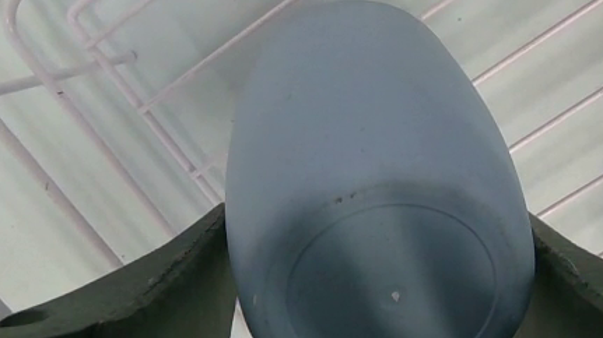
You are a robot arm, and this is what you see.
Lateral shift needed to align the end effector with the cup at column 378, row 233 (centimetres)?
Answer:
right: 0.3
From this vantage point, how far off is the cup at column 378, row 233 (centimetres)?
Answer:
9.6
